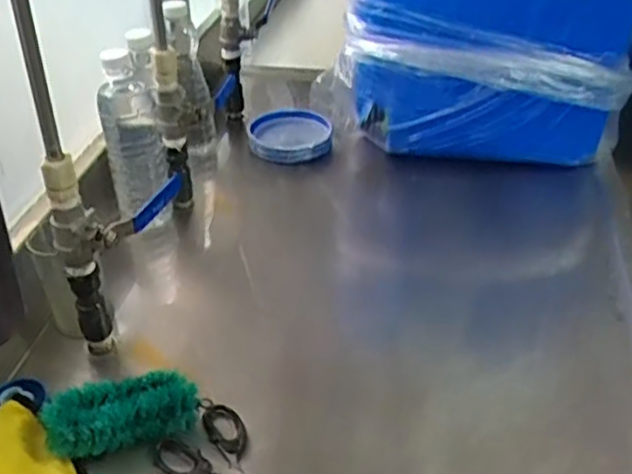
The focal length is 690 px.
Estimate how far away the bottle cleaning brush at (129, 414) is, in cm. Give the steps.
Edges: (45, 432), (198, 392)
True size parallel to the image plane ≈ 13.2 cm
Apparent size = sqrt((198 - 45)^2 + (432 - 392)^2) = 158 px
Depth = focal length * true size / apparent size = 690 * 13.2 / 158 = 57.6 cm
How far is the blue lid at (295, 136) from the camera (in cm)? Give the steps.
Edges: (247, 135), (333, 135)
True size parallel to the image plane ≈ 11.9 cm
Apparent size = 333 - 247 = 86 px
Depth = focal length * true size / apparent size = 690 * 11.9 / 86 = 95.5 cm
